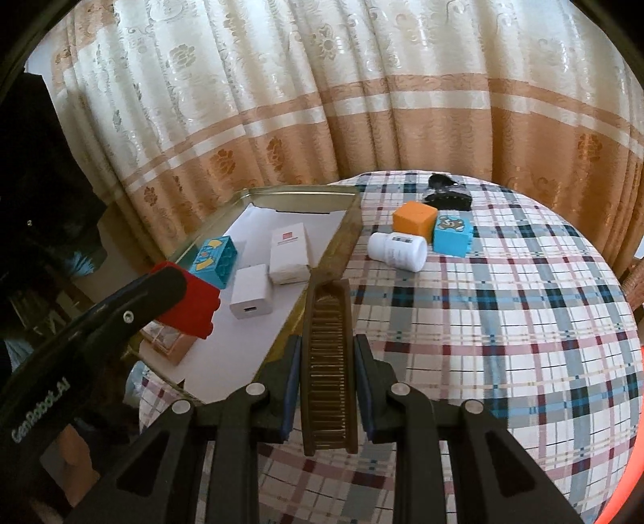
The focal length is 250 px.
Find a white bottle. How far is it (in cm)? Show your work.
Location: (399, 250)
Endpoints: (393, 266), (401, 233)
Apparent span = sqrt((401 - 393)^2 + (266 - 233)^2) = 34 px
Real span ≈ 3.3 cm
Depth = focal length * real span / apparent span = 250 * 3.3 / 34 = 24.3 cm
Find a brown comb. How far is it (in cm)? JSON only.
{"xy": [327, 383], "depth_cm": 10.1}
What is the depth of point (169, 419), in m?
0.06
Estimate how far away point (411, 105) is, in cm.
33.4
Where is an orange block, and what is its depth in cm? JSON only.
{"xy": [414, 217], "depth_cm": 24.4}
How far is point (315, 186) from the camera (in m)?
0.32
